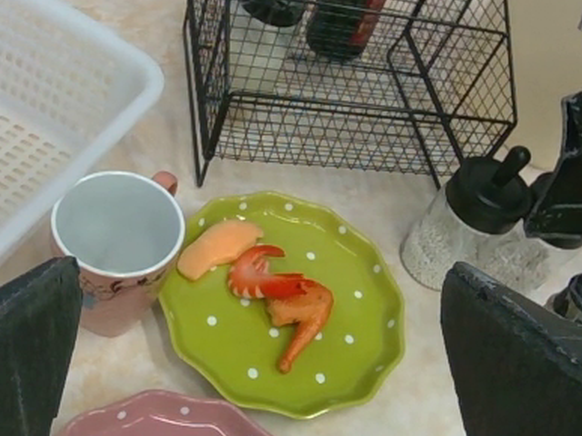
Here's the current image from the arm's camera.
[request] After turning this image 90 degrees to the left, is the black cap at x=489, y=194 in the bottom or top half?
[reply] top
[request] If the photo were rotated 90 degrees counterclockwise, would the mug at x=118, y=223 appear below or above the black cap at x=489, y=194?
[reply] below
